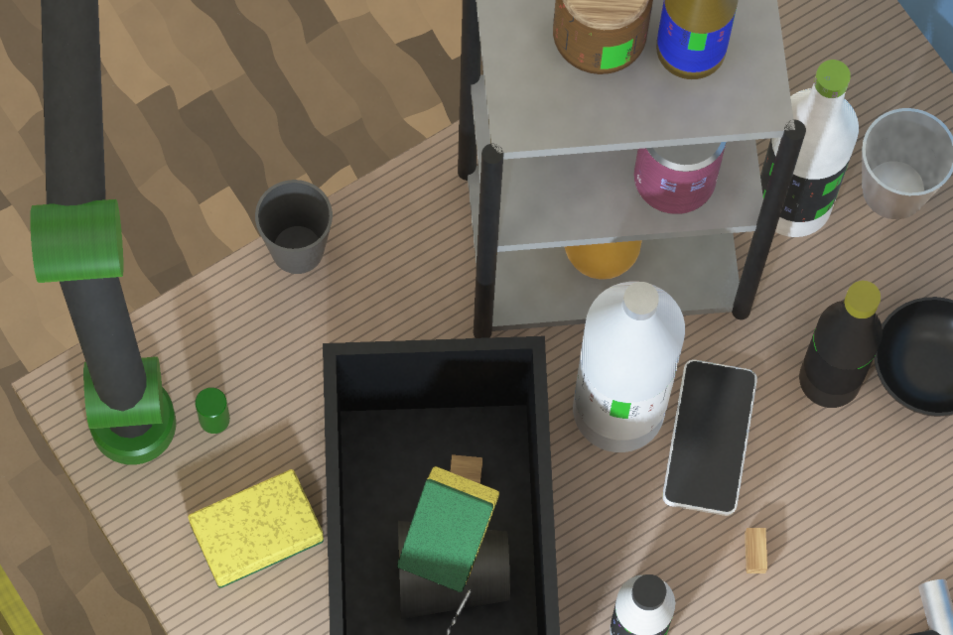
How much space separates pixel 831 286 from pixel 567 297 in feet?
0.84

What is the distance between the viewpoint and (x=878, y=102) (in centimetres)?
296.7

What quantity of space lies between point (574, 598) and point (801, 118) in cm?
49.3

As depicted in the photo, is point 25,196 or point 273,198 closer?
point 273,198

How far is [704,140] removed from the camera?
247.3 centimetres

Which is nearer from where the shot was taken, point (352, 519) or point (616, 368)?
point (616, 368)

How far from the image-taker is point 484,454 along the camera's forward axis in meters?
2.84

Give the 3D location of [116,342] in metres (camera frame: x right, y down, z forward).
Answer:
(-0.307, 0.022, 2.555)

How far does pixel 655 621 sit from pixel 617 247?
0.37m

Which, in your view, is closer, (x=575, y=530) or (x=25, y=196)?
(x=575, y=530)

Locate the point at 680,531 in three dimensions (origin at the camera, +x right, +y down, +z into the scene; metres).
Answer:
(0.192, 0.201, 2.817)

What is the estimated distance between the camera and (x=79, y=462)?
2.83m

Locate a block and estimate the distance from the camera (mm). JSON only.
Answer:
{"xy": [755, 551], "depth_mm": 2794}

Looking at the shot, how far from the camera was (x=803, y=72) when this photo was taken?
2976mm

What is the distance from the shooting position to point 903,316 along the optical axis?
9.412 feet

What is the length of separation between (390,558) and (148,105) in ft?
3.94

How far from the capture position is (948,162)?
285.9 cm

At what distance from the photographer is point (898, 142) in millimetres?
2910

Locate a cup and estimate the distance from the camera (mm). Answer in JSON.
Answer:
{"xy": [294, 224], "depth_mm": 2905}
